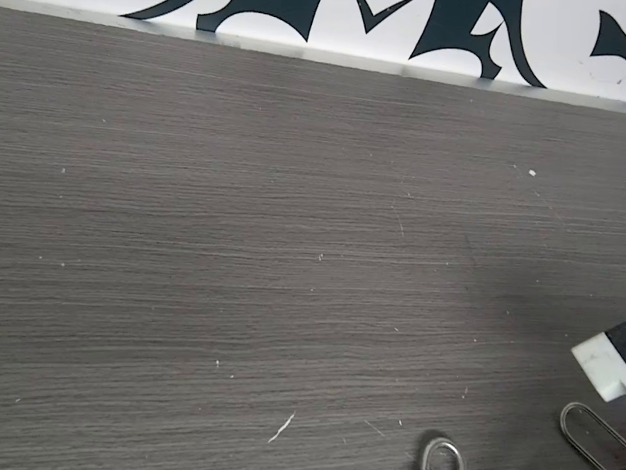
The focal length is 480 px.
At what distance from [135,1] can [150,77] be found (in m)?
0.101

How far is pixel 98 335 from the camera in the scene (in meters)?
0.296

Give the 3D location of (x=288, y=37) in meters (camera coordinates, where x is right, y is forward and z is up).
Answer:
(-0.028, 0.517, 0.201)

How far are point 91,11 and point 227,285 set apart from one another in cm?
31.2

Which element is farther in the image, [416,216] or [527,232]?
[527,232]

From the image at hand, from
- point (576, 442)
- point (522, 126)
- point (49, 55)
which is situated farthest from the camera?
point (522, 126)

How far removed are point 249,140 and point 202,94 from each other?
0.061m

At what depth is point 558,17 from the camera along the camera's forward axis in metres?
0.552

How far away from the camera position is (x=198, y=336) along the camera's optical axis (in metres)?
0.317

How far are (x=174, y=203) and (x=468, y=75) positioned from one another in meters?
0.407

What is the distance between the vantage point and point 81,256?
31.8cm

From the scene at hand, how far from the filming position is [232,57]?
1.504 ft

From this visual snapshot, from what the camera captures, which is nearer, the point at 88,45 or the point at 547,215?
the point at 88,45

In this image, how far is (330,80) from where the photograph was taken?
483mm

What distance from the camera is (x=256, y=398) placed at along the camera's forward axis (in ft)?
1.015

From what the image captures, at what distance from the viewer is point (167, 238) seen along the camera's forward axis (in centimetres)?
34.5

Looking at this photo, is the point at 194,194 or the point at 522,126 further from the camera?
the point at 522,126

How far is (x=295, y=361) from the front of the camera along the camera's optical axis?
331mm

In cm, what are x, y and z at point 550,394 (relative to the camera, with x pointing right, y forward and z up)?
(18.0, 38.3, -11.4)

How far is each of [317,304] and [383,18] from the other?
1.044 feet

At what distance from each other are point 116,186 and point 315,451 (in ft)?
0.749

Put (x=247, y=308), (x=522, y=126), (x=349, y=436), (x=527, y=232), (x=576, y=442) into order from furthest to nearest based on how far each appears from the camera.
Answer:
(x=522, y=126) → (x=527, y=232) → (x=576, y=442) → (x=247, y=308) → (x=349, y=436)

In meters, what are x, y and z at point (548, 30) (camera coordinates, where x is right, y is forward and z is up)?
(0.264, 0.565, 0.217)
